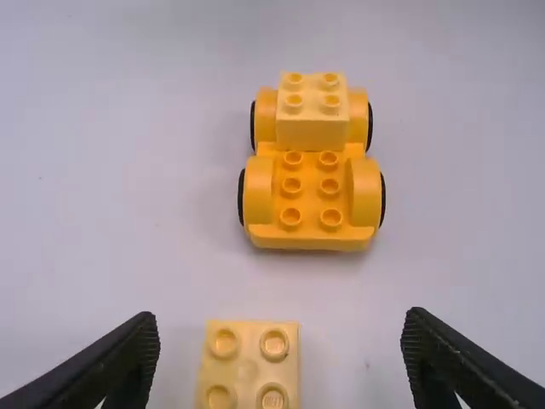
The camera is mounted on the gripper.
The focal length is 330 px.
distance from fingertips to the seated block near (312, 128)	9 cm
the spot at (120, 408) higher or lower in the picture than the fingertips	lower
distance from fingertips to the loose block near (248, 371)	2 cm
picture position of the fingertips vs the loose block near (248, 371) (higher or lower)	higher
